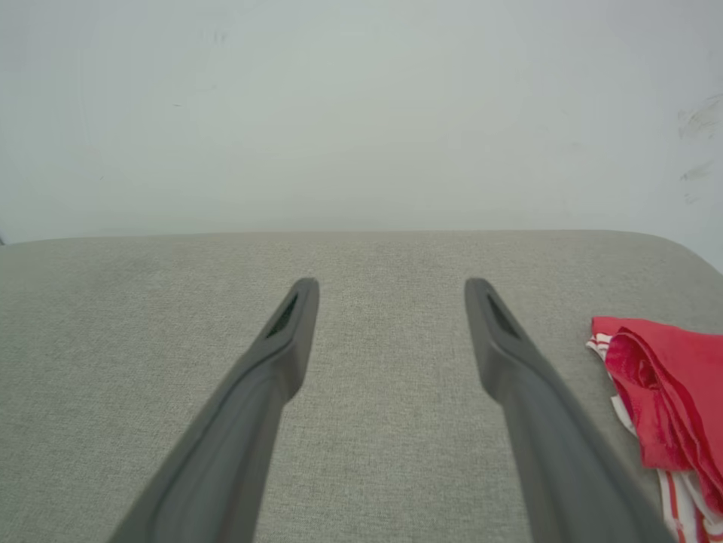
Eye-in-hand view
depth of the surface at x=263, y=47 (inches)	21.8
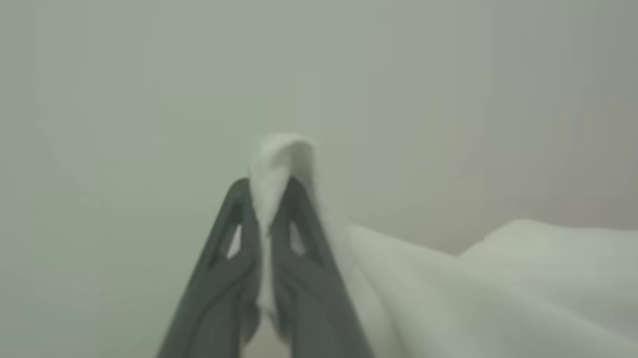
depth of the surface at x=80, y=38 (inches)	7.4
